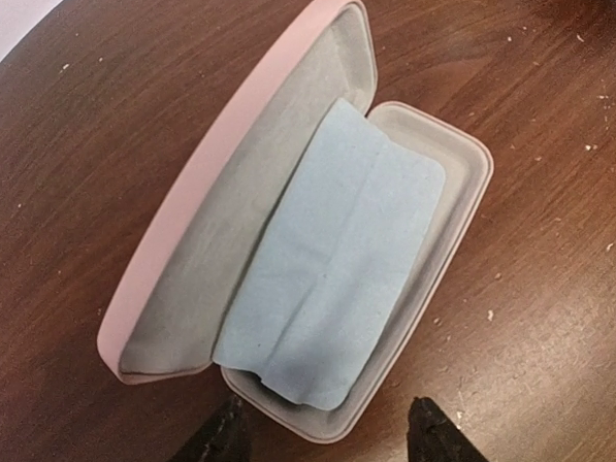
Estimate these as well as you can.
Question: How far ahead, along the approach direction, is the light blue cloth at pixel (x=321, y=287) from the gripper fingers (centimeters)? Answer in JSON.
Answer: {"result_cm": 7}

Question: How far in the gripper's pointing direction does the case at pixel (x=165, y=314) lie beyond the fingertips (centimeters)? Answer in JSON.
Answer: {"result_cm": 2}

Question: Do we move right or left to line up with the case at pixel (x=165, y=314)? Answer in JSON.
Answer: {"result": "left"}

